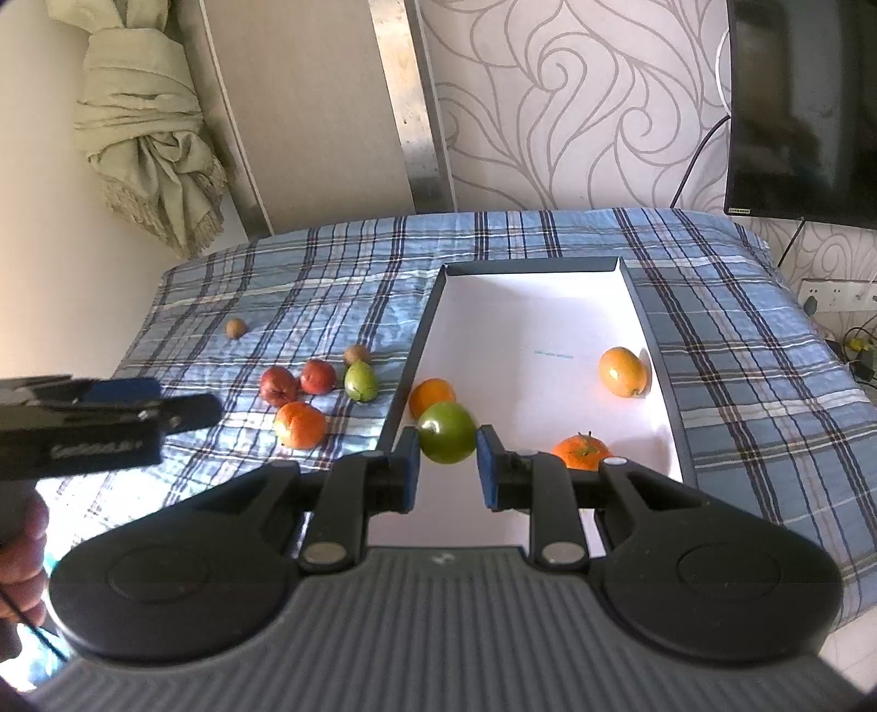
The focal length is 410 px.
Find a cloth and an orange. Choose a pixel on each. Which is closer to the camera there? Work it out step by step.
Cloth: pixel (138, 119), depth ≈ 43.1 cm
Orange: pixel (437, 386), depth ≈ 27.4 cm
Compare the depths: 27.4 < 43.1
Answer: orange
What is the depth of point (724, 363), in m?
0.277
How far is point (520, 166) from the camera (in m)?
0.612
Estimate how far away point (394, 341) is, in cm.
37.3
